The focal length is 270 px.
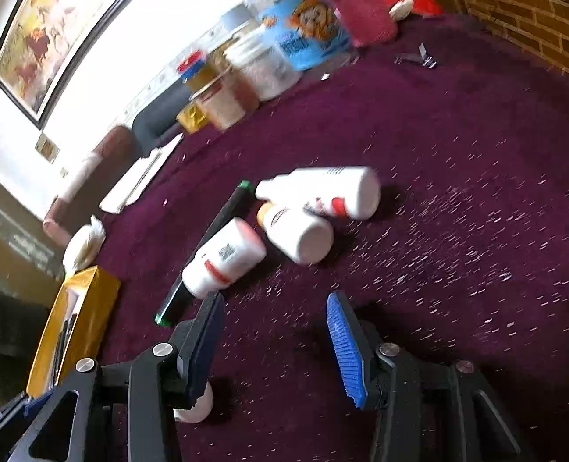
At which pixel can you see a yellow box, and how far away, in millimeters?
(95, 298), 265 millimeters

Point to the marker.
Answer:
(218, 222)

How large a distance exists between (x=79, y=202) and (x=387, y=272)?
1650 millimetres

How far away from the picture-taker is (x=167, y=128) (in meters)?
1.482

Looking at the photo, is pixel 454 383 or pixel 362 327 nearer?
pixel 454 383

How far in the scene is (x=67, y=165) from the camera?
1.921 m

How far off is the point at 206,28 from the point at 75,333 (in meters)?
1.695

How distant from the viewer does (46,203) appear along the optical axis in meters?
2.258

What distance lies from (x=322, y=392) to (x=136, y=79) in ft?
6.634

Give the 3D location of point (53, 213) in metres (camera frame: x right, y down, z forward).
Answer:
(-1.241, -0.095, 1.058)

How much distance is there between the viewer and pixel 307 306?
5.85 inches

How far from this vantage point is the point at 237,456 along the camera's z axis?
10.7cm

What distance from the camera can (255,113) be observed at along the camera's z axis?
382 mm

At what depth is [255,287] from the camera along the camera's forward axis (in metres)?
0.178

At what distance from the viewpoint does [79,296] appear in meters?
0.396

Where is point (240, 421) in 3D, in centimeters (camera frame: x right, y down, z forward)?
(-2.3, 10.6, 12.2)

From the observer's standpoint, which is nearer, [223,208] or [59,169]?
[223,208]

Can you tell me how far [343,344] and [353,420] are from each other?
0.146 feet

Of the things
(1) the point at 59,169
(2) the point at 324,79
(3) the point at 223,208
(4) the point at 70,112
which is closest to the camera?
(3) the point at 223,208
